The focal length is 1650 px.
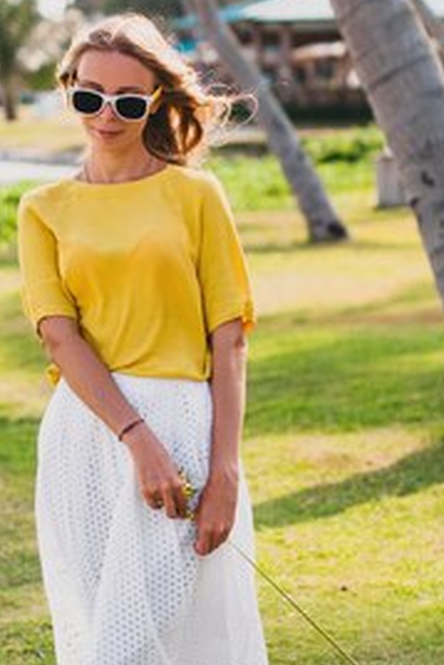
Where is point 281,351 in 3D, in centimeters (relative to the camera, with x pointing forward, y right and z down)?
(1294, 46, 15)

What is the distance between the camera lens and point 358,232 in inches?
867

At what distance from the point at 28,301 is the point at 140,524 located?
60cm

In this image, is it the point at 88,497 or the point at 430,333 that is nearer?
the point at 88,497

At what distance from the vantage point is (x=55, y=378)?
413 centimetres

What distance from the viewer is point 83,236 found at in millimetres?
3881

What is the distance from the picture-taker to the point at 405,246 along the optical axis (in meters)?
19.9

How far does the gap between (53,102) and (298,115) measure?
21.2 meters

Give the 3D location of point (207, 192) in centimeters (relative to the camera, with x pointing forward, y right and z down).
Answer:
(394, -4, -33)

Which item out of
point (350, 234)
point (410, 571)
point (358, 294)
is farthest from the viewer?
point (350, 234)

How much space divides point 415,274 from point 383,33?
9.12 metres

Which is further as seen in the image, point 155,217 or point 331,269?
point 331,269

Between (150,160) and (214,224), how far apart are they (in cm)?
24

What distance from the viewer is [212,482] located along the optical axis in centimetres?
386

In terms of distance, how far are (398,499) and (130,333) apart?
174 inches

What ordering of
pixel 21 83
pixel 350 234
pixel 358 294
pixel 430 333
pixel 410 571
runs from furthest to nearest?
pixel 21 83 → pixel 350 234 → pixel 358 294 → pixel 430 333 → pixel 410 571

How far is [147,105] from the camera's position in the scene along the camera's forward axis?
3.86 m

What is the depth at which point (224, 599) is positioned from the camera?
398cm

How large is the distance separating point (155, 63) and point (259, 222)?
66.1ft

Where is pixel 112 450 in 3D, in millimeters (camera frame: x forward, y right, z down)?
(3884, -258, 279)

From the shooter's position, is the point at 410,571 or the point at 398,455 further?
the point at 398,455

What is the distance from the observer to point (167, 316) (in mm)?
3903

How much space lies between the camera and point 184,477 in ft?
12.7
